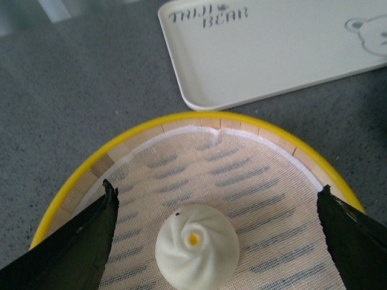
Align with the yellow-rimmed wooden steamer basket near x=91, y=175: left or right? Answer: left
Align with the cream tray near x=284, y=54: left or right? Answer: right
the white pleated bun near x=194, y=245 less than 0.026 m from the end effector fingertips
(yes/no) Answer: no
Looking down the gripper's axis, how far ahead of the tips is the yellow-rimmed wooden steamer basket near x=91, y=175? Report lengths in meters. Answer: 0.08 m
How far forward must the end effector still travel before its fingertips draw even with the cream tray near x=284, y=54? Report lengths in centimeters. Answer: 28 cm
